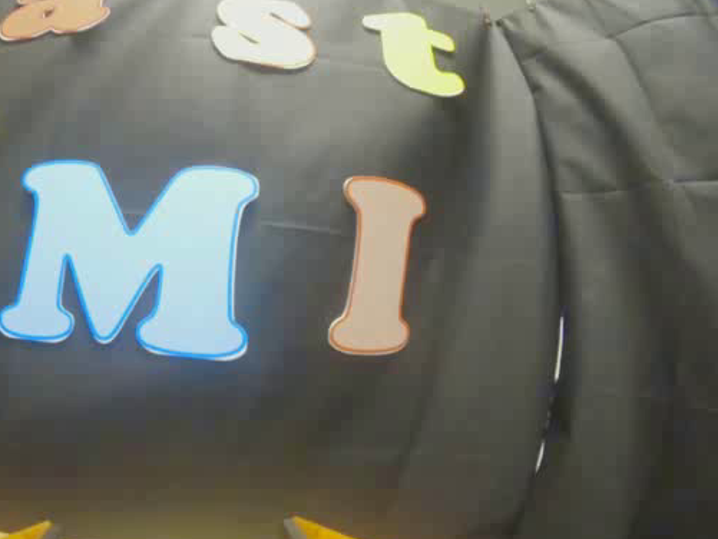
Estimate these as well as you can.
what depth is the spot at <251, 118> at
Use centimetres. The depth is 64.8 centimetres.
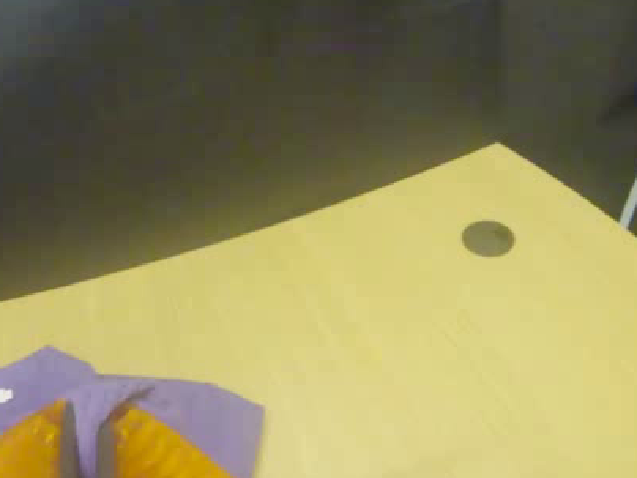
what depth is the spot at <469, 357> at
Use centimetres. The depth is 36.9 centimetres.
